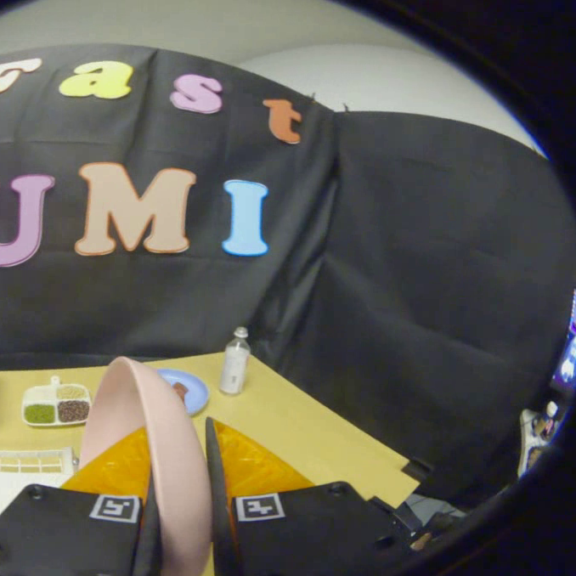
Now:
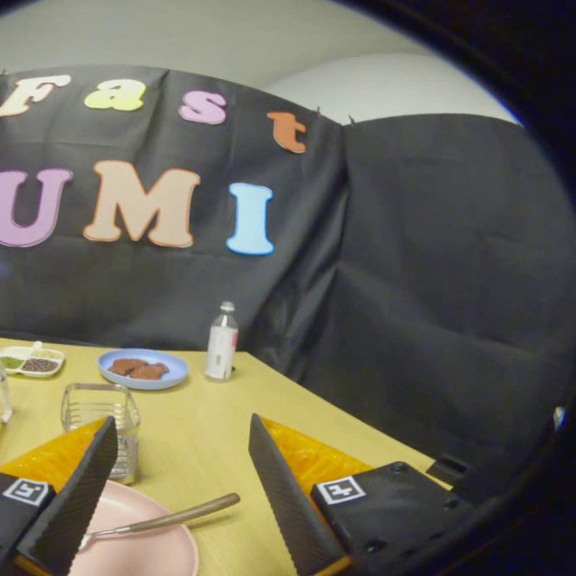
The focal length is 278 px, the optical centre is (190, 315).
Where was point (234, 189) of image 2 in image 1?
[229, 186]
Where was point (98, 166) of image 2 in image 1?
[83, 170]
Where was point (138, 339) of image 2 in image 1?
[140, 348]
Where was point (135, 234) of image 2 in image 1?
[130, 244]
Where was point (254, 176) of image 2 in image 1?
[249, 171]
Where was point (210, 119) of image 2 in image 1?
[204, 107]
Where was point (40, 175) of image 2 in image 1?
[15, 183]
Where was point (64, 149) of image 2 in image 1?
[39, 148]
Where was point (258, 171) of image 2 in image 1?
[253, 165]
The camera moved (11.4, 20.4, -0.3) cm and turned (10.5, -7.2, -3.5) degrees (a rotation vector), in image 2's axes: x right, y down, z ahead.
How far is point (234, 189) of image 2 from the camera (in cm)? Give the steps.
Match in image 1: (229, 186)
Lens distortion: too large to triangulate
Estimated depth ≈ 94.2 cm
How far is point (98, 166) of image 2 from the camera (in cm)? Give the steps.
Match in image 1: (83, 170)
Lens distortion: too large to triangulate
Estimated depth ≈ 80.8 cm
